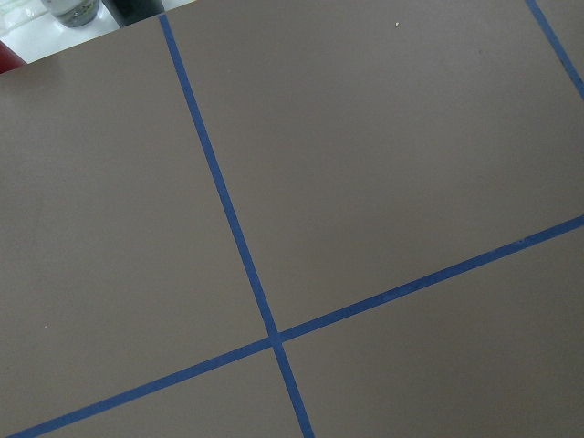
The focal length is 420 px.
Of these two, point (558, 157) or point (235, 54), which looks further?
point (235, 54)

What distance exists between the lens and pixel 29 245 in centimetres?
45.8

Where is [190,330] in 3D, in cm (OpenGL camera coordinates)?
(-10.3, -11.0, -42.9)

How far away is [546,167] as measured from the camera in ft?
1.442

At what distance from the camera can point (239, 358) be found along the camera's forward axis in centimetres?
42.0

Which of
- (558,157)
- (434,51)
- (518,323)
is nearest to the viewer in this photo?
(518,323)

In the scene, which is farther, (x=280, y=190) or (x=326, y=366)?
(x=280, y=190)

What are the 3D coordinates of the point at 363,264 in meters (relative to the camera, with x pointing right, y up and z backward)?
(0.072, -0.043, -0.430)

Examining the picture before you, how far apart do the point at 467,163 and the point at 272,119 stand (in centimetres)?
21.4

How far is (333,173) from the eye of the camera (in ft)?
1.485

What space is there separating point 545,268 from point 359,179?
0.204 meters

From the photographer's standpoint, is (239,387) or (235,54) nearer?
(239,387)

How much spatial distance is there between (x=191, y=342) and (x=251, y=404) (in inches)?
3.34

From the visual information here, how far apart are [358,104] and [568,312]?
0.297 m

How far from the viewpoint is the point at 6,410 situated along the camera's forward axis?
423 millimetres

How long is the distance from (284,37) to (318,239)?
23.9 centimetres

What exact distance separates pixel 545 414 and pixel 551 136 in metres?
0.278

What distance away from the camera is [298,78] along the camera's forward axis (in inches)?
18.83

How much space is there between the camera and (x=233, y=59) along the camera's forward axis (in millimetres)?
488

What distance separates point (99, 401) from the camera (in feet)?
1.378

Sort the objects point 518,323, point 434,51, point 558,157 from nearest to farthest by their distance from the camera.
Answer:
point 518,323, point 558,157, point 434,51

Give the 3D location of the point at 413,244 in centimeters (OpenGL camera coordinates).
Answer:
(12.3, -2.3, -43.1)

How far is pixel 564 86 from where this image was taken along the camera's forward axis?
1.498 feet
